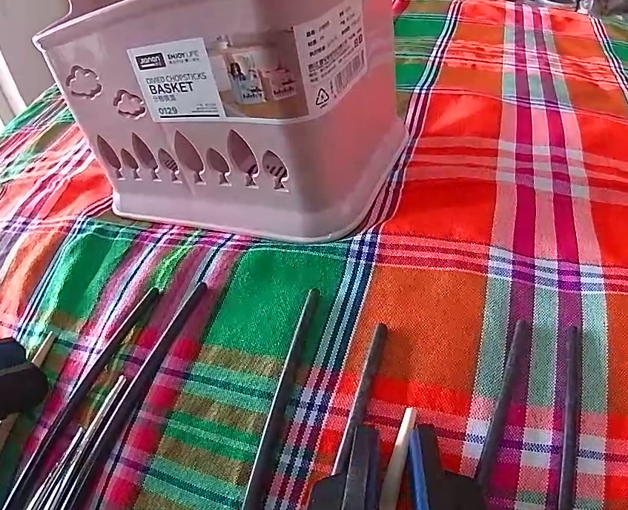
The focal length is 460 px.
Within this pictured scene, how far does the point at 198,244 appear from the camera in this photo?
0.197 meters

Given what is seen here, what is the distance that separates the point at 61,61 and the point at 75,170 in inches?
4.99

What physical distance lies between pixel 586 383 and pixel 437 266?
0.067 meters

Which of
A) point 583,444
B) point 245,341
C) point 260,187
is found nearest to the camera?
point 583,444

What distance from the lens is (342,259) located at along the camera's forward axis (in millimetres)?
172

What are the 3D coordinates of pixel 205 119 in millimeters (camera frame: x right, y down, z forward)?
(-42, -52, 165)

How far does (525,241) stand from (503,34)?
25.6 cm

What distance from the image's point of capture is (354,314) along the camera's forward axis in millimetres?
154

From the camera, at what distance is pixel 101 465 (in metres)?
0.133

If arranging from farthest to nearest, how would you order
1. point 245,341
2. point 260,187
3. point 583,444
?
1. point 260,187
2. point 245,341
3. point 583,444

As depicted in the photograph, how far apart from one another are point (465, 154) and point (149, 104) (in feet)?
0.467

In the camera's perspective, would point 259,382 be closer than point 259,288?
Yes

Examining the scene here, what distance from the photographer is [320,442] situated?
125mm

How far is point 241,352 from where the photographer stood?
0.153 metres

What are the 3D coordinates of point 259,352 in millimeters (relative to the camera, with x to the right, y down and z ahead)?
(-19, 32, 151)

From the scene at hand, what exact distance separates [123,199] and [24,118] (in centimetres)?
33.9

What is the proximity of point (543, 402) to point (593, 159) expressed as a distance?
0.136 metres

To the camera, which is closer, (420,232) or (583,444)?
(583,444)

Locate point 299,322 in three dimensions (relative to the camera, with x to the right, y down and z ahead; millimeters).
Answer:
(-5, 23, 154)

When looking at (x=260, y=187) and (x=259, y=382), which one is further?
(x=260, y=187)

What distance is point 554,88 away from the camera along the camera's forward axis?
247 millimetres

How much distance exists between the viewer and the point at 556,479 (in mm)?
100

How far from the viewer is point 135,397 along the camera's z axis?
14.9 centimetres
